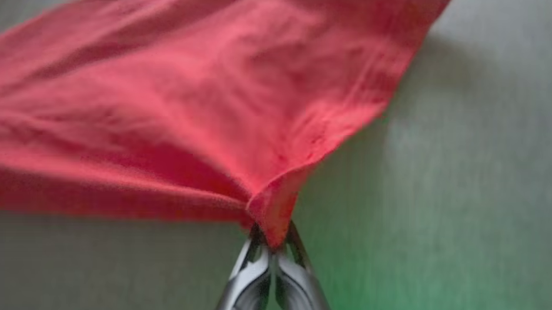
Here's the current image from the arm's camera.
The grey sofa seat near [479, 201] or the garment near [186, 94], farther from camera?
The garment.
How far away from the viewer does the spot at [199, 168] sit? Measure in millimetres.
136 millimetres.
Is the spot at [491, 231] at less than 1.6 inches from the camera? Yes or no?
No.
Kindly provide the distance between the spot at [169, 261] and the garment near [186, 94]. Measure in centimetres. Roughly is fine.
9 centimetres.
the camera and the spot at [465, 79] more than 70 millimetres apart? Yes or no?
Yes.
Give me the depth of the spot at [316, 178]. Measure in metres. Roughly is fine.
0.12 metres.
